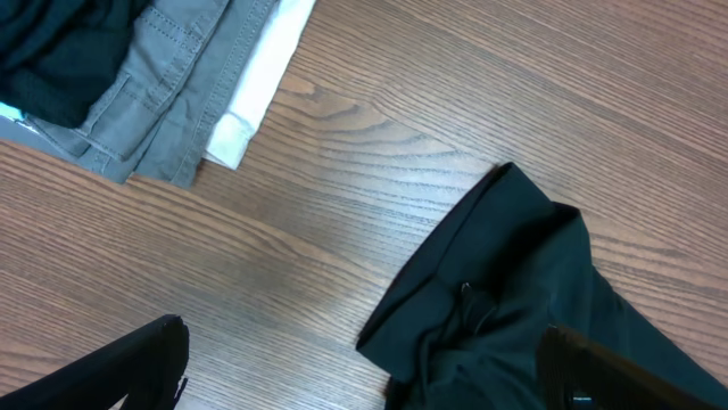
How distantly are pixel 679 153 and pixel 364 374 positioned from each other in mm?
354

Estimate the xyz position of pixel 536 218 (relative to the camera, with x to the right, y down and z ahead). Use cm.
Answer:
(15.2, 1.1, 32.7)

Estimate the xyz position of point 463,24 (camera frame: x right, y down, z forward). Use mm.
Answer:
(85, -157, 320)

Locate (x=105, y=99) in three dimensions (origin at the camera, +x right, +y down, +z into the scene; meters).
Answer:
(-0.160, -0.065, 0.225)

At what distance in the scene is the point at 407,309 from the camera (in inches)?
12.52

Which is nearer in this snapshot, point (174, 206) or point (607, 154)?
point (174, 206)

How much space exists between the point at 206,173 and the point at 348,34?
6.52 inches

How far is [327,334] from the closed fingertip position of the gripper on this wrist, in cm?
23.4

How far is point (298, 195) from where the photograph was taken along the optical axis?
0.31 meters

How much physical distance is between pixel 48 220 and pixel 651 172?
52.3 cm

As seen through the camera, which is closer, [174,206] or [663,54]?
[174,206]

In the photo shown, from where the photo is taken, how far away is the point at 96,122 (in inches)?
8.84

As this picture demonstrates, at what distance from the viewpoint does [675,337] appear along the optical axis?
346 mm

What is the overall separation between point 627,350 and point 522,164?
0.20 m

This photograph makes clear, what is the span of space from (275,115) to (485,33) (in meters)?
0.20

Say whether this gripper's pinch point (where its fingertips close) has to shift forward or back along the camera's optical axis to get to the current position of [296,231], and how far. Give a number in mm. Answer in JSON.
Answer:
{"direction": "forward", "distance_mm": 215}

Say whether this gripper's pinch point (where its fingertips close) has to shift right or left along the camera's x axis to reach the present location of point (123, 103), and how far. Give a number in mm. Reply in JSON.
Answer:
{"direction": "left", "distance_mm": 150}

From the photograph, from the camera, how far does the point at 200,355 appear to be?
0.30 meters

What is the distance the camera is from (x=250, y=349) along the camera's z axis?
309mm

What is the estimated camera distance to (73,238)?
0.963 ft

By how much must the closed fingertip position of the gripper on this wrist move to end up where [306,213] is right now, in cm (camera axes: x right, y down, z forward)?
(-4.8, -2.7, 21.5)

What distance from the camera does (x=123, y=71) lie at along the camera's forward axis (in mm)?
228

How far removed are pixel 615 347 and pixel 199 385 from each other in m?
0.37

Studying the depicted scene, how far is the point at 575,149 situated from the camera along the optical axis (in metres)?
0.33
